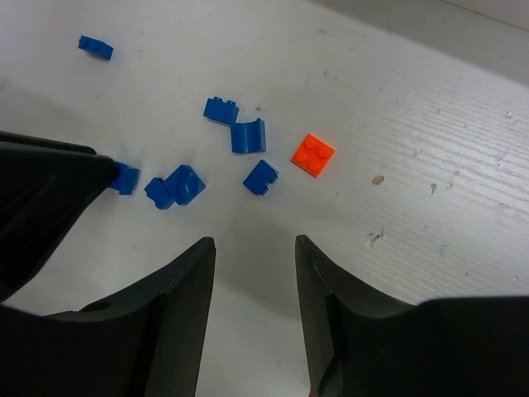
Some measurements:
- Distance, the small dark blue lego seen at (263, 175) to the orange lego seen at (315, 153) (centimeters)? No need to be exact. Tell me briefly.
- Estimated: 3 cm.
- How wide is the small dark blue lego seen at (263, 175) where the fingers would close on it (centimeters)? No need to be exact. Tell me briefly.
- I'd put it at 1 cm.
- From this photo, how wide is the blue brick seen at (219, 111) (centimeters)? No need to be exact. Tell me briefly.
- 1 cm or so.
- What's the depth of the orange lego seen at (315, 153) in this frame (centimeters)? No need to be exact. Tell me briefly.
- The camera is 16 cm from the orange lego seen at (315, 153).
